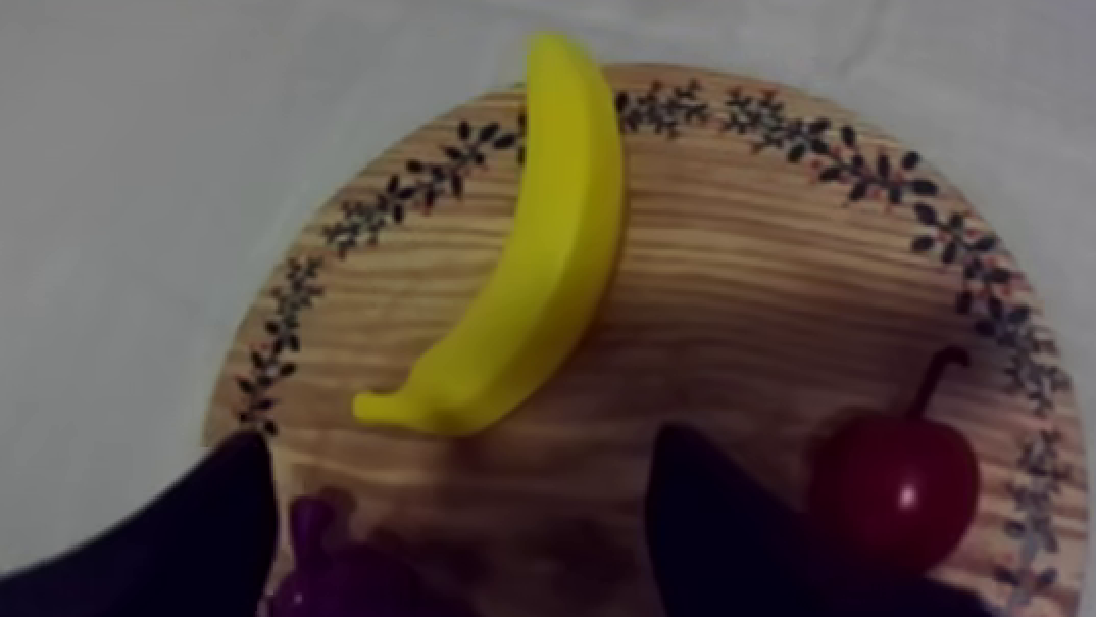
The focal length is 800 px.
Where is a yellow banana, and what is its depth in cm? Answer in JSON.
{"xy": [529, 272], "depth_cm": 23.4}
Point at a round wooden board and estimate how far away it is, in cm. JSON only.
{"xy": [745, 272], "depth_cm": 23.7}
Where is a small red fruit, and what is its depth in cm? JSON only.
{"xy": [897, 485], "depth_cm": 17.5}
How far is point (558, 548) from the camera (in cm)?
23.7
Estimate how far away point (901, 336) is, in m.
0.213
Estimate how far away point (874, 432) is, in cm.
18.1
